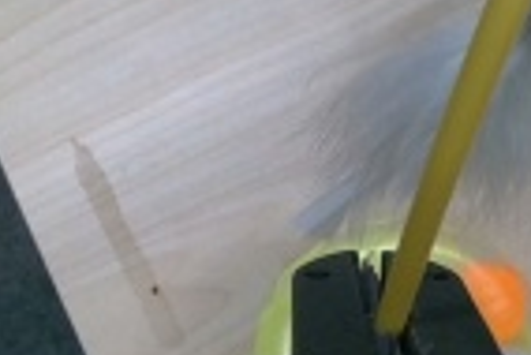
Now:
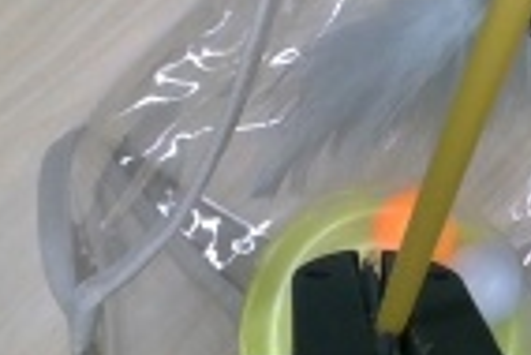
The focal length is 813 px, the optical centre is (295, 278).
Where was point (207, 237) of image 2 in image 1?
out of view
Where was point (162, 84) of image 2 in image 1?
out of view
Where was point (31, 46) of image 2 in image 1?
out of view
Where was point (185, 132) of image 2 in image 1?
out of view
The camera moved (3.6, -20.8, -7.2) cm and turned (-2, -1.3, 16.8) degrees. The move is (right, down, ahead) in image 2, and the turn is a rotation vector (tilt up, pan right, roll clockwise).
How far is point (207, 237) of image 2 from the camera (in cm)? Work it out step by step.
Same point in image 1: out of view, so can't triangulate
Estimated depth ≈ 37.5 cm
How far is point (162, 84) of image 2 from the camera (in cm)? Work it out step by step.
Same point in image 1: out of view, so can't triangulate
Estimated depth ≈ 37.8 cm
